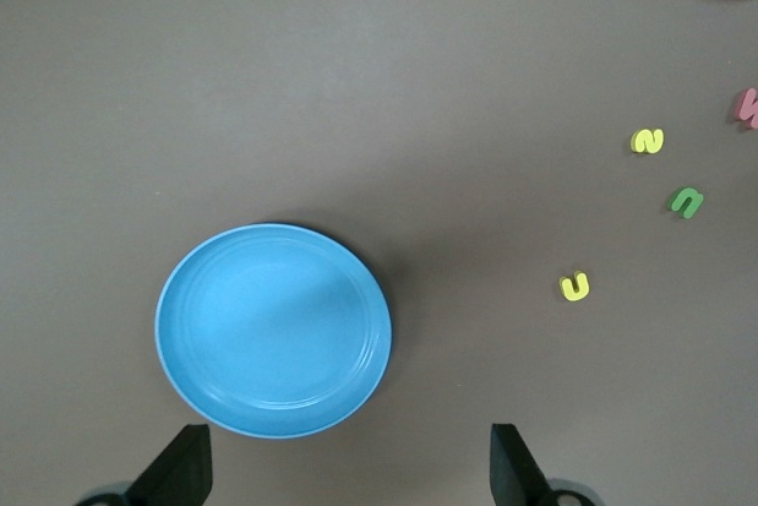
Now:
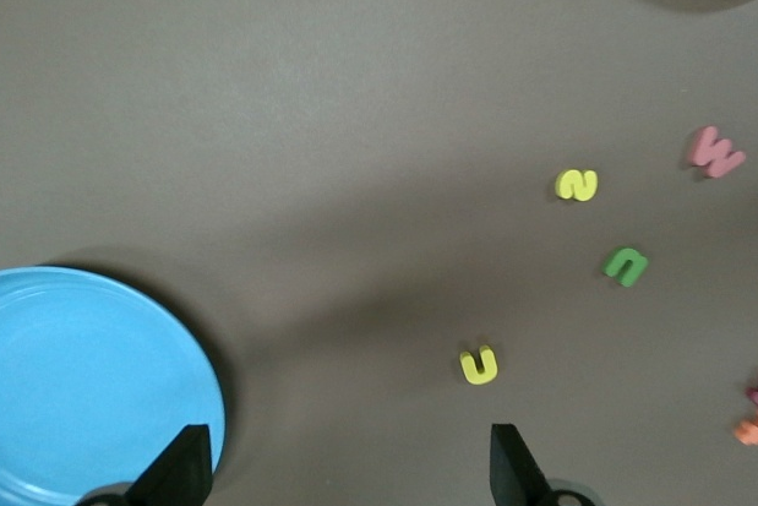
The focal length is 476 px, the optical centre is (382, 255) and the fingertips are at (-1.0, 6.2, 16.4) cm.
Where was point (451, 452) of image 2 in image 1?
[554, 356]
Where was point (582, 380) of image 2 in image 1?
[654, 295]
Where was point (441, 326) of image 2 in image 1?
[545, 256]
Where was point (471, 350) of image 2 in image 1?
[568, 275]
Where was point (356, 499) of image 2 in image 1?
[481, 398]
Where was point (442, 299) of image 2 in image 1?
[546, 235]
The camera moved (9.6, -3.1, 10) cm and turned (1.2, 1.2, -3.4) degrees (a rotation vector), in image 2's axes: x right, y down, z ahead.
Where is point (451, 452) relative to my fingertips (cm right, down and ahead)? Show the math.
Match in image 1: (554, 356)
Lens distortion: small
Corrected for the turn = (554, 356) rotated by (-1.2, -1.2, 3.4) degrees = (537, 375)
Parallax in x = 537 - 451 = 86 px
Pixels from centre = 537 - 382 = 155 px
Depth = (focal length · move right - pixels from centre · move ahead) / parallax = (476 · 9.6 - 155 · 10) / 86 = (4569.6 - 1550) / 86 = 3019.6 / 86 = 35.1 cm
Right of the camera = (x - centre x) · depth / focal length = (451 - 382) · 35.1 / 476 = 5.1 cm
Down from the camera = (y - centre y) · depth / focal length = (452 - 255) · 35.1 / 476 = 14.5 cm
From the fingertips = (right, down, depth) - fingertips = (5.1, 14.5, 35.1) - (-1.0, 6.2, 16.4) = (6.1, 8.3, 18.7) cm
Between the fingers? no
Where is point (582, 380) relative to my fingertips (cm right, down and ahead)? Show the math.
Match in image 1: (654, 295)
Lens distortion: small
Corrected for the turn = (654, 295) rotated by (-1.2, -1.2, 3.4) degrees = (638, 320)
Parallax in y = 320 - 380 = -60 px
Pixels from centre = 320 - 255 = 65 px
Depth = (focal length · move down - pixels from centre · move ahead) / parallax = (476 · (-3.1) - 65 · 10) / (-60) = (-1475.6 - 650) / (-60) = -2125.6 / (-60) = 35.4 cm
Right of the camera = (x - centre x) · depth / focal length = (582 - 382) · 35.4 / 476 = 14.9 cm
Down from the camera = (y - centre y) · depth / focal length = (380 - 255) · 35.4 / 476 = 9.3 cm
From the fingertips = (right, down, depth) - fingertips = (14.9, 9.3, 35.4) - (-1.0, 6.2, 16.4) = (15.9, 3.1, 19.0) cm
Between the fingers? no
